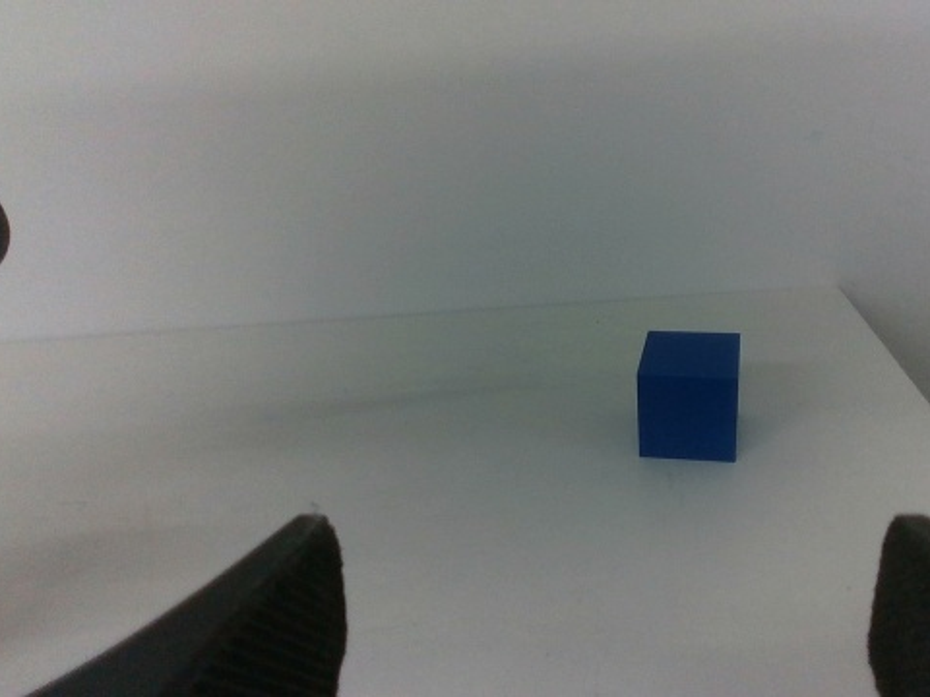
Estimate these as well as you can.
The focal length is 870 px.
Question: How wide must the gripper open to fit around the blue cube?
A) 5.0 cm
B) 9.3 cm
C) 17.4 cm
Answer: A)

